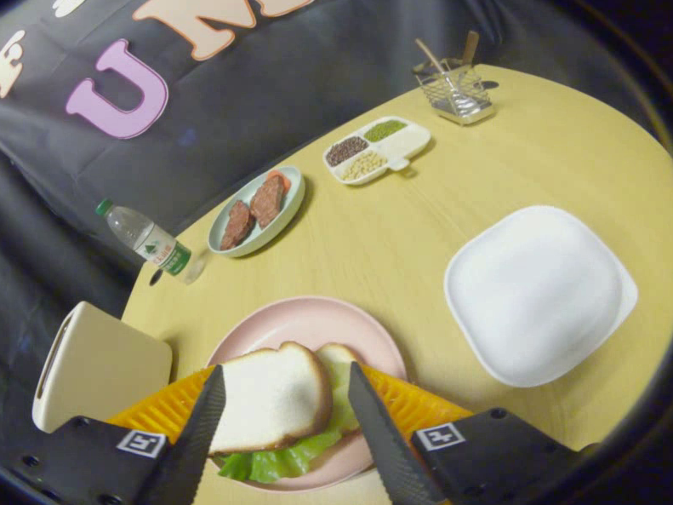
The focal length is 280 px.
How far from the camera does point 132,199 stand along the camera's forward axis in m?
0.674

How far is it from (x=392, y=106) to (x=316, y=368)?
2.015 ft

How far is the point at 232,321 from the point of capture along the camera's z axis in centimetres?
32.9

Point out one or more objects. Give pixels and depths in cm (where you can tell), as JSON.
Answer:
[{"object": "toaster", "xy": [98, 365], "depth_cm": 20.3}, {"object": "pink plate", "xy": [305, 326], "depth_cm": 26.0}, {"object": "water bottle", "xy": [145, 239]}, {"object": "white square tray", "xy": [537, 295]}, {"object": "leafy greens", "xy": [282, 457], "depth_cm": 14.9}]

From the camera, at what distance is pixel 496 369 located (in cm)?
15.5

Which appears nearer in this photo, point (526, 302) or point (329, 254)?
point (526, 302)

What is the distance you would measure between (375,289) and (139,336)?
307 millimetres

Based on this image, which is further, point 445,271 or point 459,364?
point 445,271

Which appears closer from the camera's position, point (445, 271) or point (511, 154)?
point (445, 271)

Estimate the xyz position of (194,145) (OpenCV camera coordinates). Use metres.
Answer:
(-0.370, -0.341, 0.633)

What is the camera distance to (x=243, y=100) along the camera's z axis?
22.91 inches

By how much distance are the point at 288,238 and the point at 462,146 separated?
296 mm

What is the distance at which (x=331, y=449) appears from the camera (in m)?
0.150

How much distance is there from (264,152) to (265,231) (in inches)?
16.86

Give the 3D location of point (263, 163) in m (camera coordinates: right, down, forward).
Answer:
(-0.194, -0.283, 0.717)

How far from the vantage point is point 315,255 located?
13.53 inches

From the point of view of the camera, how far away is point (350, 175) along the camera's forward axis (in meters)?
0.395

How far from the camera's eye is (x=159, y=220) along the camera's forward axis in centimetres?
74.6
